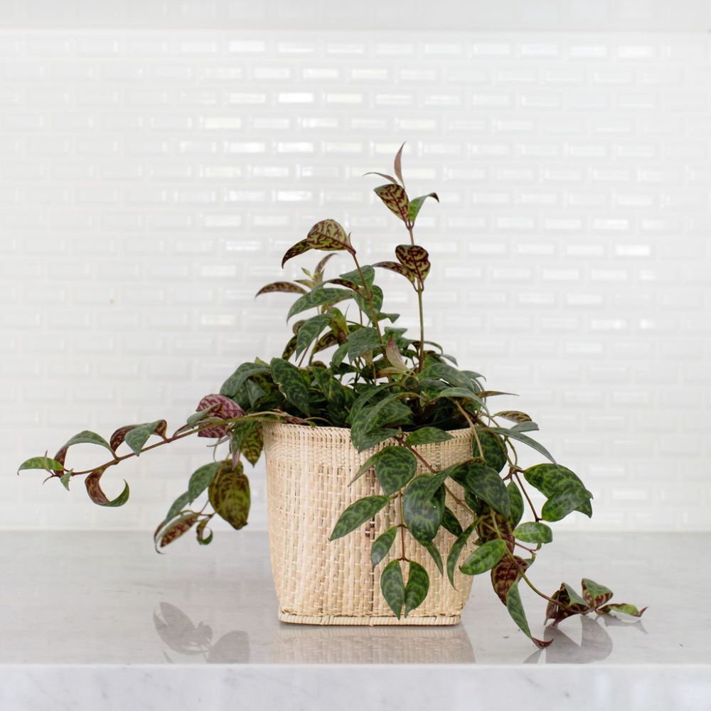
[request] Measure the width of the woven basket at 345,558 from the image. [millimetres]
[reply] 199
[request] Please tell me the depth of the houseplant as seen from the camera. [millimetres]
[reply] 900
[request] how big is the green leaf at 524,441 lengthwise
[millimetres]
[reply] 58
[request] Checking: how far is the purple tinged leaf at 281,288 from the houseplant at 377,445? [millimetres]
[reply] 200
